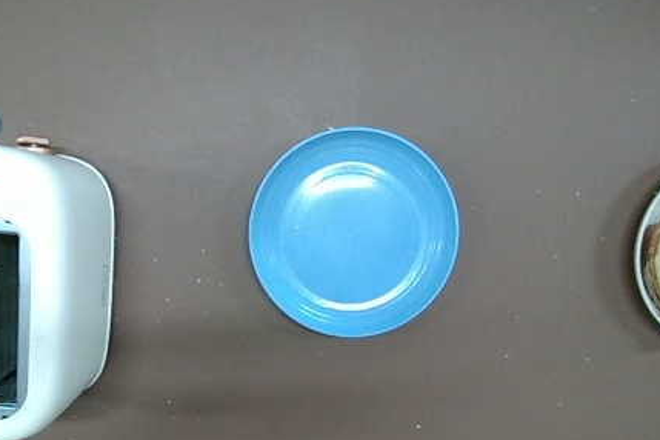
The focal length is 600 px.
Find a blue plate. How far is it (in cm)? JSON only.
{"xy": [353, 219], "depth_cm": 57.7}
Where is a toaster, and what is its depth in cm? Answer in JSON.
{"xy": [25, 208], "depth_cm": 42.1}
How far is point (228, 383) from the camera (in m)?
0.605
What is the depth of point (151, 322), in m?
0.596
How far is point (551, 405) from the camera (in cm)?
61.1
